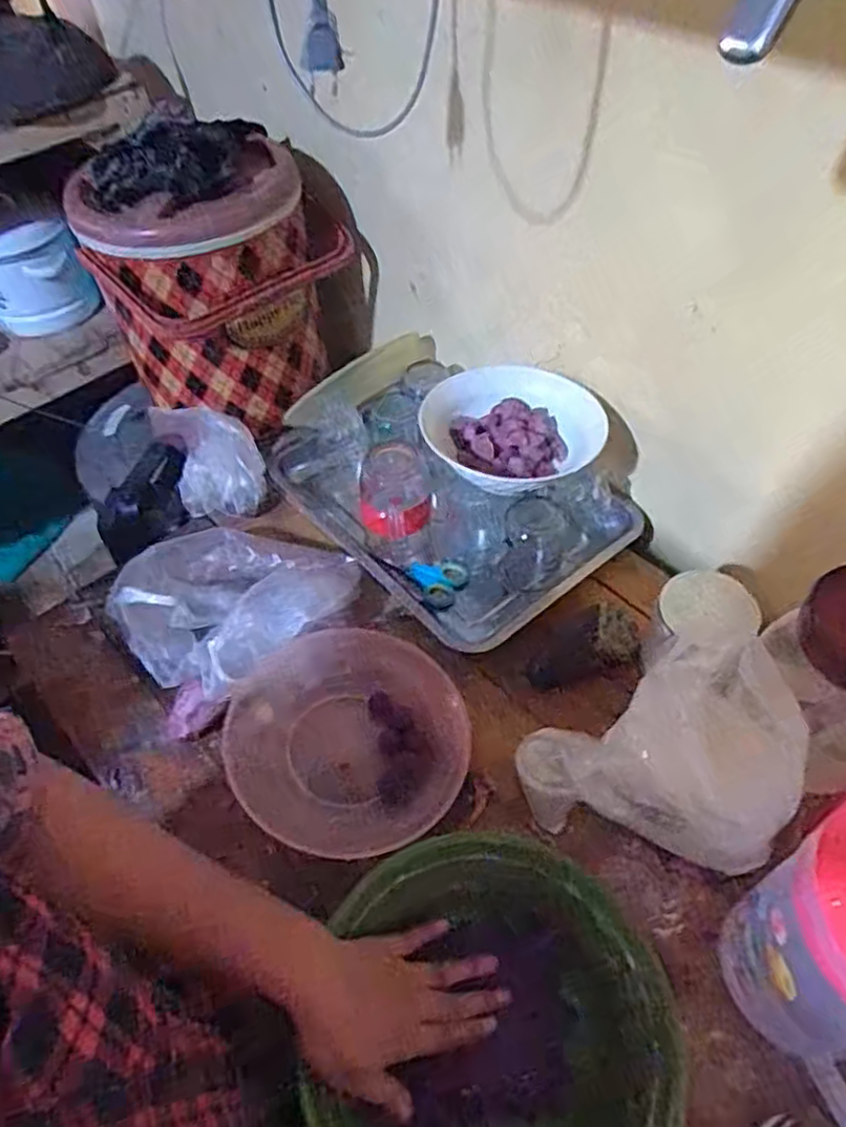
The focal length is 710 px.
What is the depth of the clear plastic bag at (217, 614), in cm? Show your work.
Endpoints: (160, 686), (348, 555)
Actual size ≈ 23.5 cm
Size in the image = √((348 − 160)² + (686 − 555)²) = 229 px
Distance = focal length × actual size / size in the image = 710 × 23.5 / 229 = 72.9 cm
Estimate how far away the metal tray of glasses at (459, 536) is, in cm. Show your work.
Endpoints: (269, 464), (636, 464)
Actual size ≈ 42.8 cm
Size in the image = 636 − 269 = 367 px
Distance = focal length × actual size / size in the image = 710 × 42.8 / 367 = 82.8 cm
